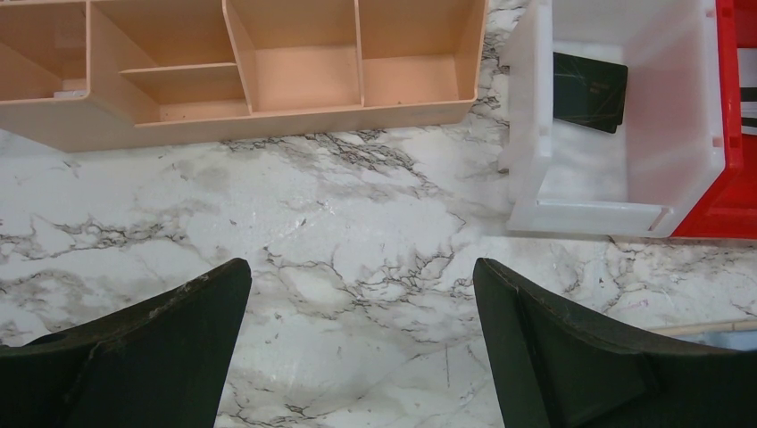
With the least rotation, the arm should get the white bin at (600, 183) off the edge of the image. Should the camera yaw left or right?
Left
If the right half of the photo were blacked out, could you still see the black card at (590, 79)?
No
